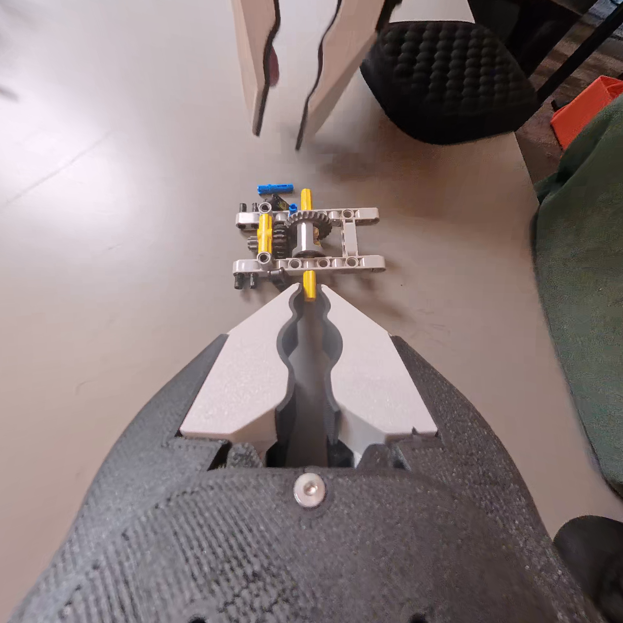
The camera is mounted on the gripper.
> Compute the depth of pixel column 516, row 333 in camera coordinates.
around 0.193 m
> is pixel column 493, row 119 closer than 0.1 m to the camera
no
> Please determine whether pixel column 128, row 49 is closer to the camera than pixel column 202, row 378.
no
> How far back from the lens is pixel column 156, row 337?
around 0.135 m
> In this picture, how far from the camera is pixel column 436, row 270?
around 0.192 m
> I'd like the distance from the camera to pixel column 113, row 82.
around 0.172 m
